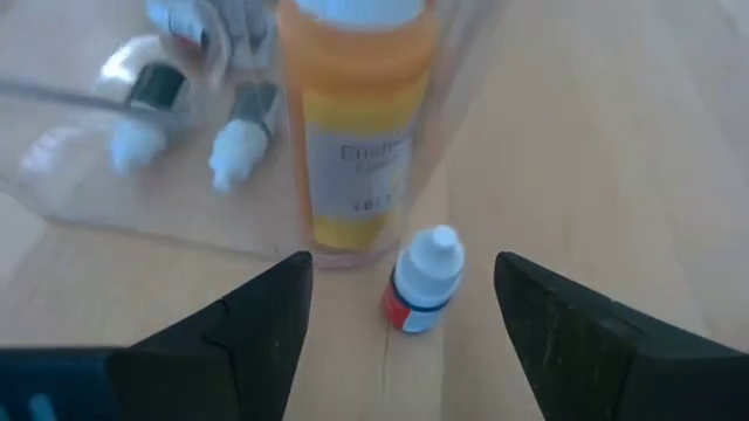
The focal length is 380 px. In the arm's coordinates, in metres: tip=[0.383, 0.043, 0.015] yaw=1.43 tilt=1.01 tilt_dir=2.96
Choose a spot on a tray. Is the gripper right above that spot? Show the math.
Tray: pixel (142, 176)
Spot straight below the gripper: (411, 274)
Offset right in the picture ≈ -0.102 m
Offset up in the picture ≈ 0.049 m
Picture right, in the arm's axes = (cos(yaw), sin(yaw)) = (cos(1.43), sin(1.43)) = (0.140, 0.990)
Picture up, in the arm's axes = (-sin(yaw), cos(yaw)) = (-0.990, 0.140)
Move = offset right · picture right + offset up · picture up = -0.102 · (0.140, 0.990) + 0.049 · (-0.990, 0.140) = (-0.063, -0.094) m
New position = tip + move = (0.383, 0.043) + (-0.063, -0.094) = (0.320, -0.051) m
Length of the move = √((-0.063)² + (-0.094)²) = 0.113 m
Lined up (within 0.02 m)? 0.113 ≥ 0.02, so no
